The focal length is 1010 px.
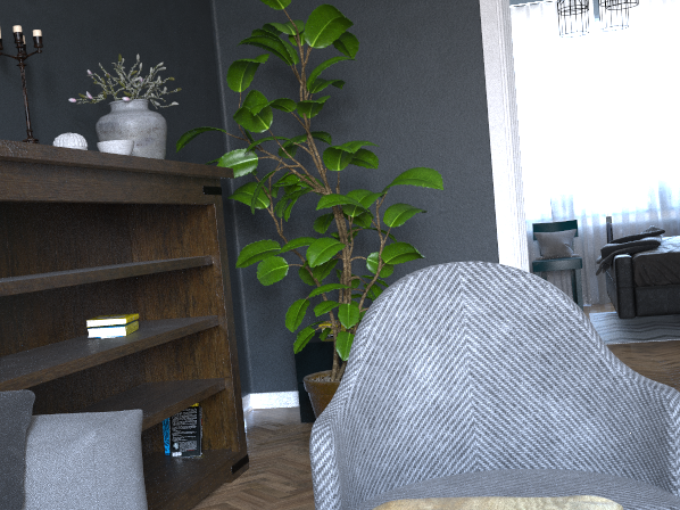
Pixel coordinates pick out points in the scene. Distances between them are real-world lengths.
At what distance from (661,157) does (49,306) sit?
7.07m

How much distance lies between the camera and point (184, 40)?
191 inches

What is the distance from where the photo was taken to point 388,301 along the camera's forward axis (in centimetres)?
192

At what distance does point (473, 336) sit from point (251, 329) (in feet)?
11.3

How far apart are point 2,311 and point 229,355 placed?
1.02 metres

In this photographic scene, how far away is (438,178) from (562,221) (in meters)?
5.78

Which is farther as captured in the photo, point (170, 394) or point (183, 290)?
point (183, 290)

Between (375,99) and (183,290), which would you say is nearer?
(183,290)

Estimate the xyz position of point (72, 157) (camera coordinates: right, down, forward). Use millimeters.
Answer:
(-695, -251, 2634)

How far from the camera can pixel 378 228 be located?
4008 mm

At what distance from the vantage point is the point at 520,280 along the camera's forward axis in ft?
6.43

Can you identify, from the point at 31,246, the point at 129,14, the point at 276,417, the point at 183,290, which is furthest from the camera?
the point at 276,417

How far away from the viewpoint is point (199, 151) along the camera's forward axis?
4.92 m

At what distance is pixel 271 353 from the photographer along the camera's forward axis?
5302 millimetres

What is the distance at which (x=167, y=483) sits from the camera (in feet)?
11.2

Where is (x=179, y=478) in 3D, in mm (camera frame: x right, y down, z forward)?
(-560, 777, 3462)

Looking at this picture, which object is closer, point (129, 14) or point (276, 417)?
point (129, 14)

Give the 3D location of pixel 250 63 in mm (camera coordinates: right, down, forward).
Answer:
(-358, -765, 4102)

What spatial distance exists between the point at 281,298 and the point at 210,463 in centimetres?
172

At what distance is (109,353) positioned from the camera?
2.90 meters

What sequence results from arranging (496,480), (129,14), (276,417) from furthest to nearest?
(276,417), (129,14), (496,480)

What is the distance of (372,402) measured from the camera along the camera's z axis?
186cm

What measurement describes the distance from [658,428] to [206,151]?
11.8 feet
